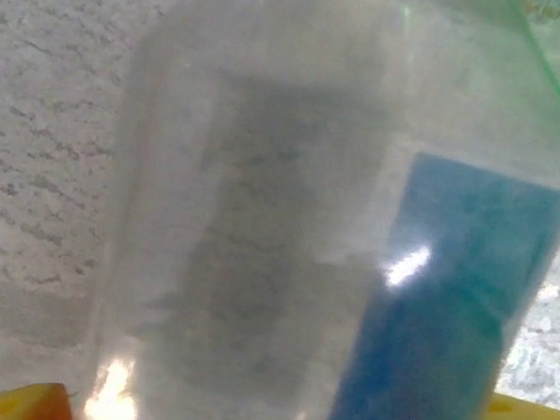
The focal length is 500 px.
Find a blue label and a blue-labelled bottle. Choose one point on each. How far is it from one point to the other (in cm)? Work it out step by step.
Blue label: pixel (474, 233), depth ≈ 9.3 cm
Blue-labelled bottle: pixel (351, 161), depth ≈ 9.2 cm
Difference in the image plane ≈ 2.7 cm
Depth difference = 9.3 - 9.2 = 0.1 cm
Distance = sqrt(difference in the image plane^2 + depth difference^2) = sqrt(2.7^2 + 0.1^2) = 2.7 cm
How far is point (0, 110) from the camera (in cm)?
9.7
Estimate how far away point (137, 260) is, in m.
0.102
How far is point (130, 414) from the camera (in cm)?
9.9
